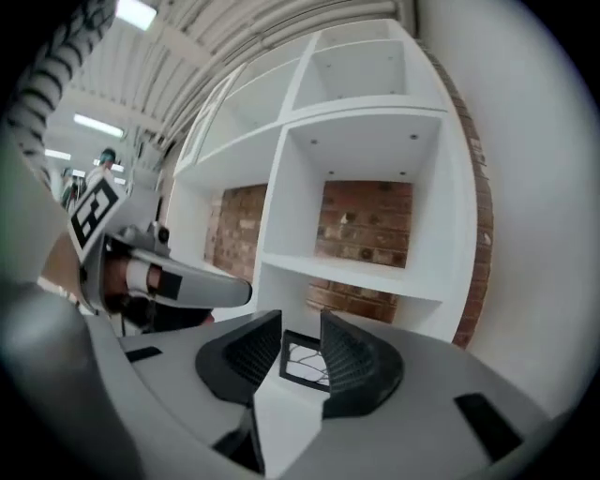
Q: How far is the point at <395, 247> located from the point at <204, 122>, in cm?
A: Approx. 87.0 cm.
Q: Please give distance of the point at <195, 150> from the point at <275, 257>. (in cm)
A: Approx. 54.9 cm.
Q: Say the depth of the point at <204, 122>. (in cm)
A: Approx. 42.8 cm.
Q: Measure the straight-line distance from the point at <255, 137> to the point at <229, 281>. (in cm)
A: Approx. 32.3 cm.
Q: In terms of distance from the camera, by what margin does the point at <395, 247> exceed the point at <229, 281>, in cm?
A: Approx. 28.5 cm.
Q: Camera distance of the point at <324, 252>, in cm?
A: Approx. 49.8 cm.
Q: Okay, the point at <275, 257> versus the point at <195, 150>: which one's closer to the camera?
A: The point at <275, 257>.
